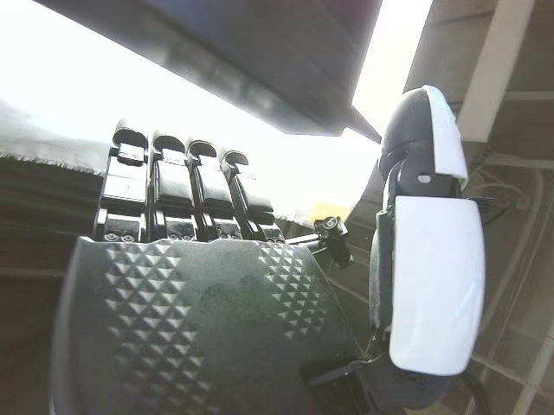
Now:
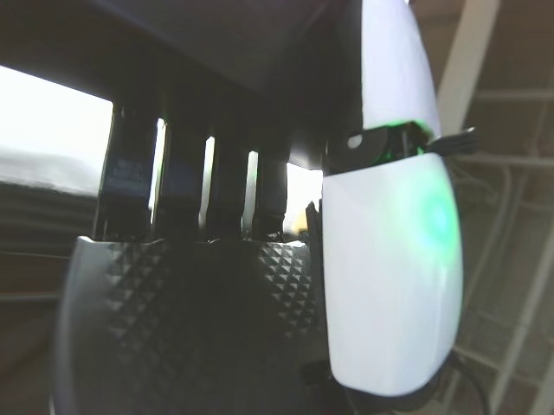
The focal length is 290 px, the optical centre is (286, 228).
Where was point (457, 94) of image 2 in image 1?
[487, 96]
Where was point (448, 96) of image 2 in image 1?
[478, 98]
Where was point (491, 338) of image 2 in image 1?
[517, 351]
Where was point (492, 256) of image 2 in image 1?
[521, 265]
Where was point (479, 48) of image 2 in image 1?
[511, 49]
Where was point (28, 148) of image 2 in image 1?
[70, 137]
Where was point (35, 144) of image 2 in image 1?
[76, 134]
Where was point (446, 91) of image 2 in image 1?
[475, 93]
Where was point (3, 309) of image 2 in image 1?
[41, 285]
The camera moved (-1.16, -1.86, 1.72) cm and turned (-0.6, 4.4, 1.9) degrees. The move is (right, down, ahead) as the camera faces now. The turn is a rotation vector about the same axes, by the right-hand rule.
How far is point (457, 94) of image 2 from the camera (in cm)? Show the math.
Match in image 1: (487, 96)
Lens distortion: too large to triangulate
Estimated depth ≈ 179.6 cm
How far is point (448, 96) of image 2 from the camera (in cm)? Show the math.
Match in image 1: (478, 98)
Lens distortion: small
Without the rotation = (478, 98) rotated by (0.6, -4.4, -1.9) degrees = (444, 95)
Parallax in x = 444 − 448 = -4 px, too small to triangulate
Estimated depth ≈ 181.0 cm
